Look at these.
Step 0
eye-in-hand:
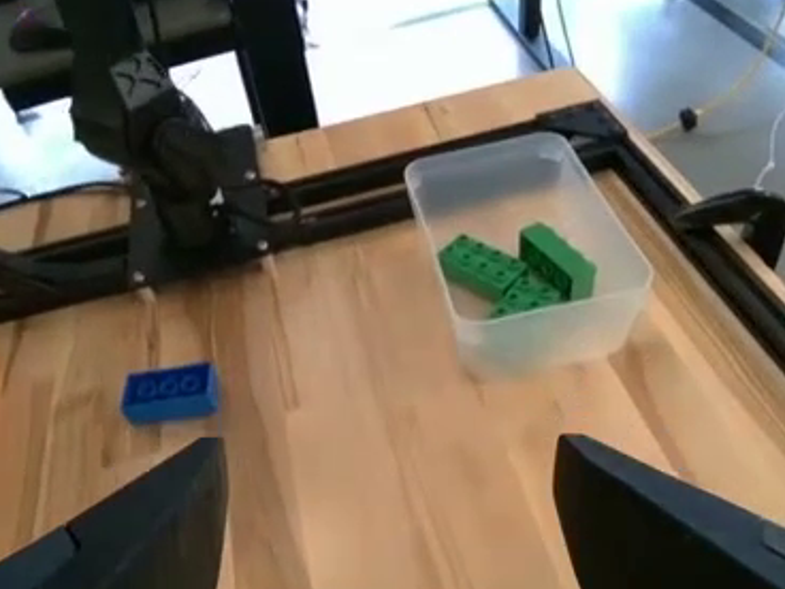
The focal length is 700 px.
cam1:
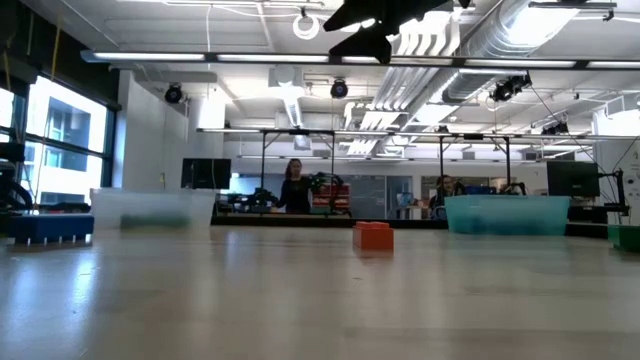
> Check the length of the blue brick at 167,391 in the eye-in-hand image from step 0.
7.1 centimetres.
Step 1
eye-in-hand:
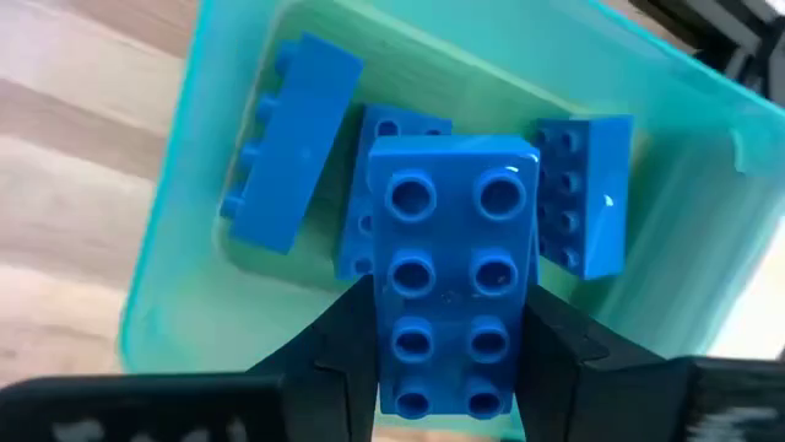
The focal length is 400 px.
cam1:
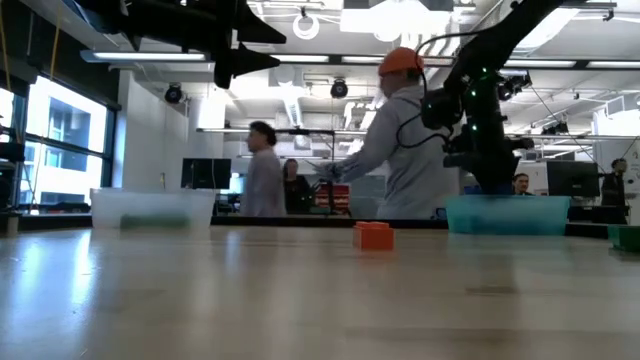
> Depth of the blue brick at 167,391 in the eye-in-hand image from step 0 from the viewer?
49.3 centimetres.
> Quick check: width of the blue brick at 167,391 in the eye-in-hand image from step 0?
3.7 centimetres.
